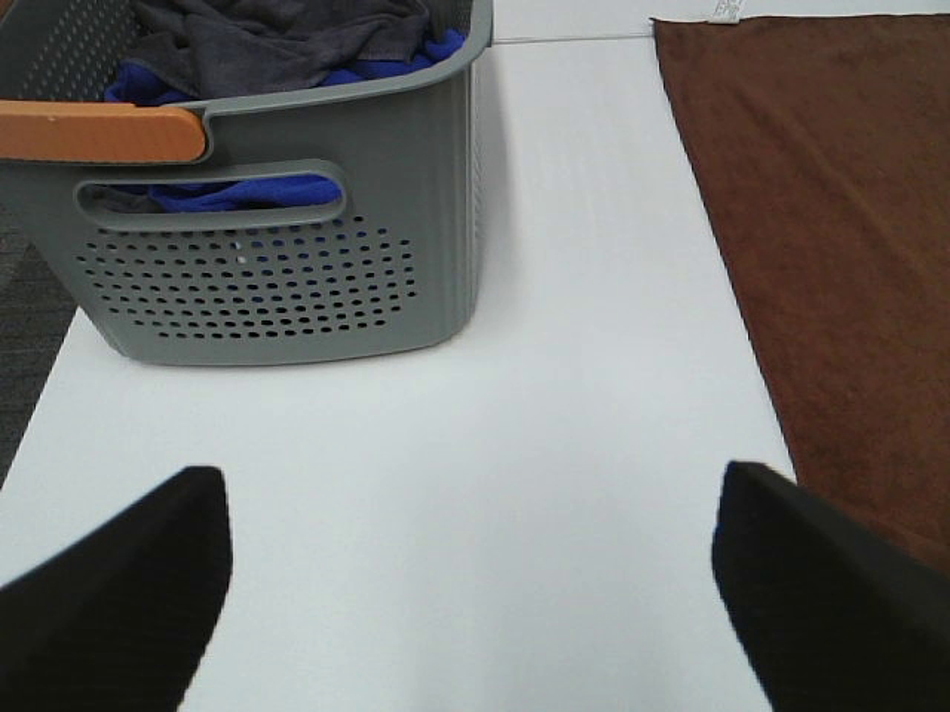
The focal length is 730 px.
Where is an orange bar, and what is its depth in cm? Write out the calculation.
Pixel: (37, 129)
Endpoints: (102, 162), (103, 103)
Apparent size = √((103 − 102)² + (162 − 103)²) = 59 px
True size ≈ 2.5 cm
Depth = focal length × true size / apparent size = 730 × 2.5 / 59 = 30.9 cm
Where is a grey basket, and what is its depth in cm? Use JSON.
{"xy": [367, 275], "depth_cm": 39.5}
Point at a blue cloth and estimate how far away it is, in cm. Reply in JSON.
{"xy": [137, 88], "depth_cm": 51.4}
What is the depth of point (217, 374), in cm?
45.3
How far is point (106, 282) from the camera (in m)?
0.388
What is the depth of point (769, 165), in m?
0.555
